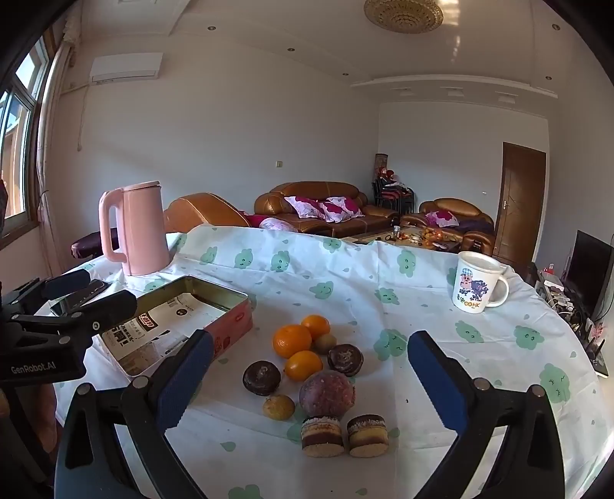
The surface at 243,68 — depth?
Roughly 211.4 centimetres.
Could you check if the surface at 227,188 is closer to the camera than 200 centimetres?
No
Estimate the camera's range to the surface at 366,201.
About 404.0 centimetres from the camera.
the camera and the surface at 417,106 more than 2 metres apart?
Yes
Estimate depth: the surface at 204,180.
I'd say 234.3 centimetres.
